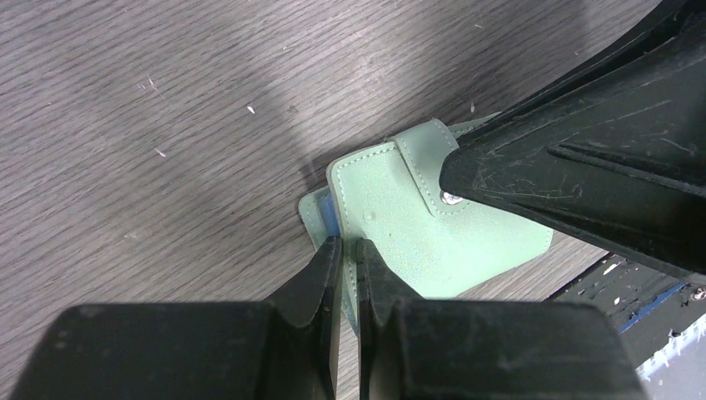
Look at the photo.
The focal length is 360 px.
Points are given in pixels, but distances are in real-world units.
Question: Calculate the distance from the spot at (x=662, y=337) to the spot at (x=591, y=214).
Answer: 0.232 metres.

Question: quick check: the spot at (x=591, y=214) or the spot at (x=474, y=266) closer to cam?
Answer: The spot at (x=591, y=214).

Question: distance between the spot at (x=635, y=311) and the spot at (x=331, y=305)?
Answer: 0.255 metres.

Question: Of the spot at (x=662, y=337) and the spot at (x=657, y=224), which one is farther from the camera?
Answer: The spot at (x=662, y=337).

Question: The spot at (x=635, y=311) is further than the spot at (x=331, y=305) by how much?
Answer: 0.151 metres.

